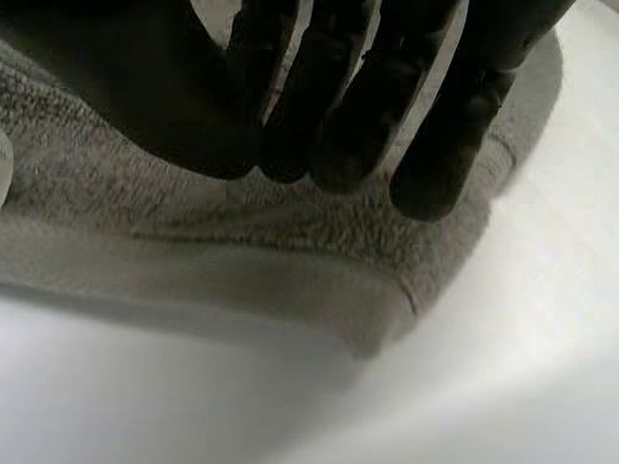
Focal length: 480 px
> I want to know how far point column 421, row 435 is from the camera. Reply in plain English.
Somewhere near 17.0 cm.
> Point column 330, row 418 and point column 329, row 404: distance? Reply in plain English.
Close to 0.5 cm.
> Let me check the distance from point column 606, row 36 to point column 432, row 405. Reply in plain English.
Best guess: 54.5 cm.
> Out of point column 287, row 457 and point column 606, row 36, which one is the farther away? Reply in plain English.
Point column 606, row 36, I'd say.
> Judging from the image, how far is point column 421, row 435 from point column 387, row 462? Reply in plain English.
About 1.6 cm apart.
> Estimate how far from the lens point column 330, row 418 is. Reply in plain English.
I'd estimate 16.6 cm.
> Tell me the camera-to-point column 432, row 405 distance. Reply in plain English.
Estimated at 17.6 cm.
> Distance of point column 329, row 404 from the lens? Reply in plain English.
16.8 cm or so.
